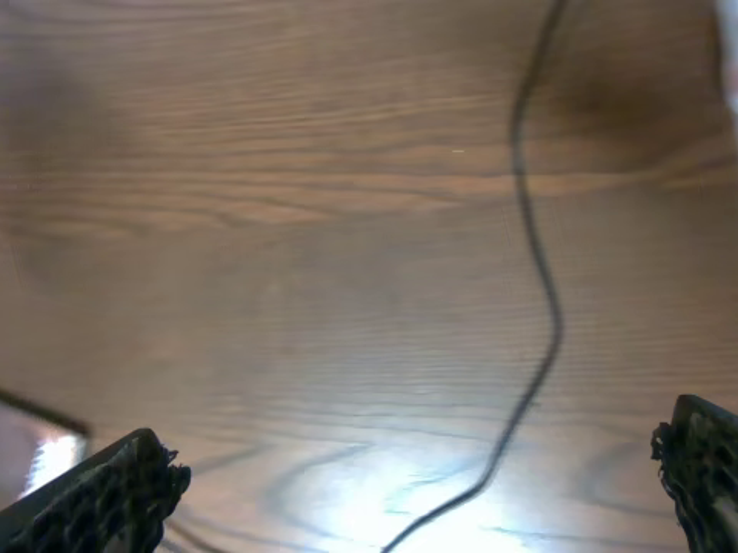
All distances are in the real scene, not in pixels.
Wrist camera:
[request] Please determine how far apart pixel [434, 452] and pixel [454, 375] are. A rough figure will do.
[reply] 59 millimeters
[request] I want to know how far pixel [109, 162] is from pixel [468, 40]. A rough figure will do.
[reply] 332 millimeters
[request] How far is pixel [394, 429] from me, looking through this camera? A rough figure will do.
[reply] 380 millimeters
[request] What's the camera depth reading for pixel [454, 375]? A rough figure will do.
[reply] 373 millimeters
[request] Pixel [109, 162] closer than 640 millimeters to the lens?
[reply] yep
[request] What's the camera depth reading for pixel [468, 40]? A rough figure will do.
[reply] 394 millimeters
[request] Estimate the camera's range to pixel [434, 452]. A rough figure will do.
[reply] 371 millimeters
